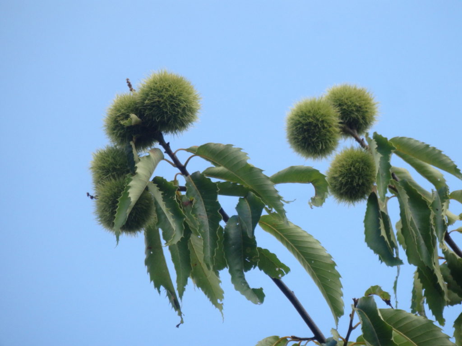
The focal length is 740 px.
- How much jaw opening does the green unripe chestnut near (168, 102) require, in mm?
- Roughly 64 mm.
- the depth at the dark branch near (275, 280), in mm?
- Roughly 706 mm.
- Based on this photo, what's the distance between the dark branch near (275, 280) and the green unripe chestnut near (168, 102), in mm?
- Roughly 205 mm.
